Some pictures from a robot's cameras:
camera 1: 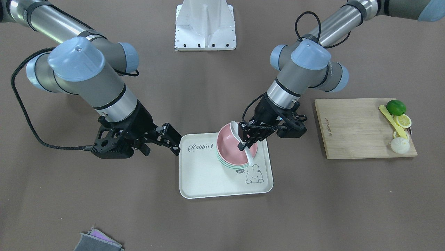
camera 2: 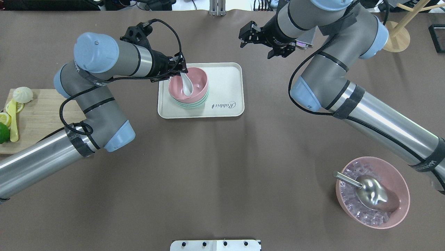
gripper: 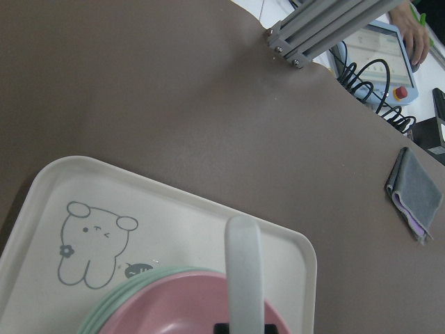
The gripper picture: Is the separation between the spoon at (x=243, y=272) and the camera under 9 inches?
yep
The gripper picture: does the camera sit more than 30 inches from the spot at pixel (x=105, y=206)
nope
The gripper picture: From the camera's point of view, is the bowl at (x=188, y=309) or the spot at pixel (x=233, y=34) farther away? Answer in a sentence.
I think the spot at pixel (x=233, y=34).
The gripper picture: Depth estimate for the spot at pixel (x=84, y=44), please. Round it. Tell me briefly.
Maybe 12 inches.
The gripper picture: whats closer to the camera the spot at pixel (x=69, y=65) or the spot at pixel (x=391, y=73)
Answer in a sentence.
The spot at pixel (x=69, y=65) is in front.
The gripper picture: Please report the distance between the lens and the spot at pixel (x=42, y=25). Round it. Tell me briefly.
11 inches or so.
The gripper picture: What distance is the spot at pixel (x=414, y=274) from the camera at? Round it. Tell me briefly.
20 inches.
